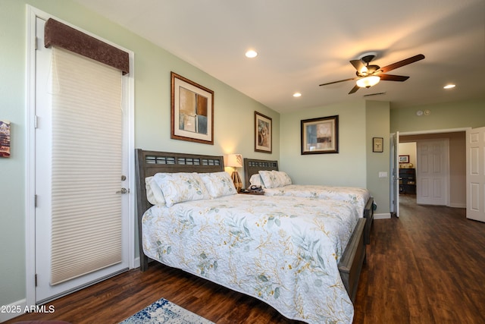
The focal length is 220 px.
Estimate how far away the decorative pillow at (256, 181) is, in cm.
437.5
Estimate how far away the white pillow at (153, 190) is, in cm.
247.9
